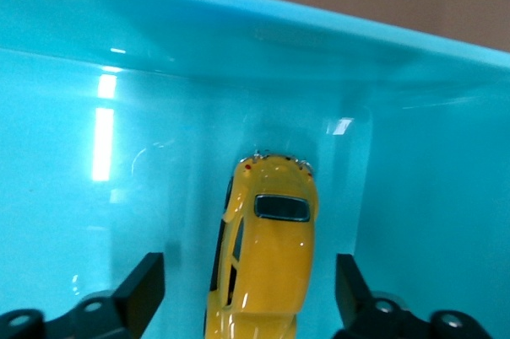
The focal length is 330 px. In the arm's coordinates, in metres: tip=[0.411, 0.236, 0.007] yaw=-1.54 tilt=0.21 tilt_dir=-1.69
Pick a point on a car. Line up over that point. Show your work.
Car: pixel (264, 258)
Where the gripper would land: (250, 263)
Offset right in the image: about 0.003 m
Offset up in the image: about 0.011 m
Image right, in the arm's axes = (cos(yaw), sin(yaw)) = (cos(-1.54), sin(-1.54)) = (0.031, -1.000)
Image up, in the arm's axes = (-sin(yaw), cos(yaw)) = (1.000, 0.031)
Move = offset right * image right + offset up * image up = 0.003 * (0.031, -1.000) + 0.011 * (1.000, 0.031) = (0.011, -0.003) m
Goal = tip + move = (0.411, 0.236) + (0.011, -0.003) = (0.422, 0.233) m
Distance to move = sqrt(0.011^2 + (-0.003)^2) = 0.011 m
Lined up to begin with (within 0.02 m)? 0.011 < 0.02, so yes
